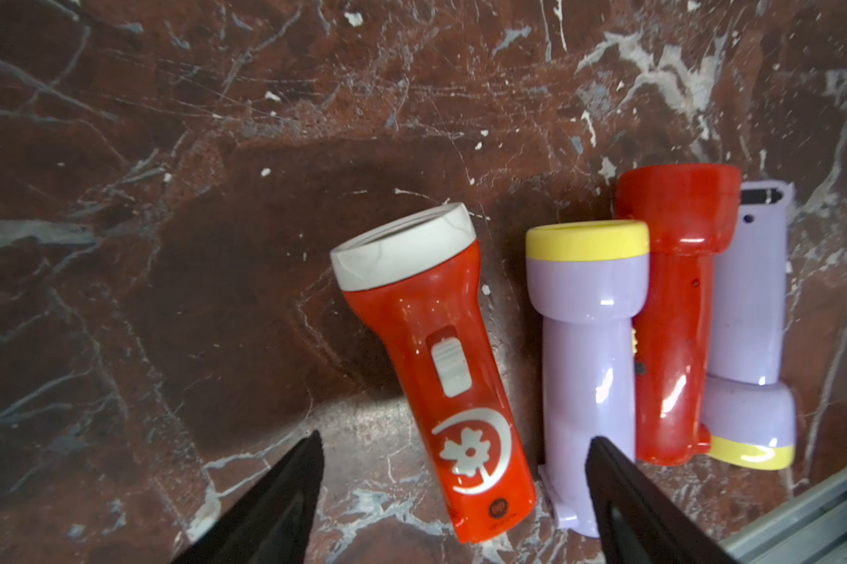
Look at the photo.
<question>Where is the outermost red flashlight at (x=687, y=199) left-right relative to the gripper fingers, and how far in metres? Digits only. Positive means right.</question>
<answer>0.091</answer>
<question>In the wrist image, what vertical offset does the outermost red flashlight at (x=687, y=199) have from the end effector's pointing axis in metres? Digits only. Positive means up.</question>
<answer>0.052</answer>
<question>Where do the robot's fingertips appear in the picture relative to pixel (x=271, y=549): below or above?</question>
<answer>above</answer>
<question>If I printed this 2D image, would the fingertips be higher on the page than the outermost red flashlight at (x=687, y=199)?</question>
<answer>no</answer>
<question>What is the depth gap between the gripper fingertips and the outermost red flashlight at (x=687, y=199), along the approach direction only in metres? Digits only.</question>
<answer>0.063</answer>
